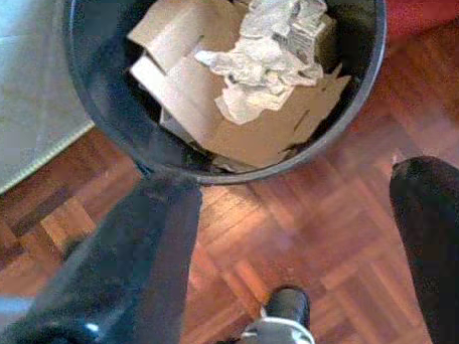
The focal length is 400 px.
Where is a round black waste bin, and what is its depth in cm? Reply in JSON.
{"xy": [109, 1], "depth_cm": 40.4}
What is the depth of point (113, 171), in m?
0.652
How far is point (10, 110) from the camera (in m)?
0.487
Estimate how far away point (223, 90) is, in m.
0.492
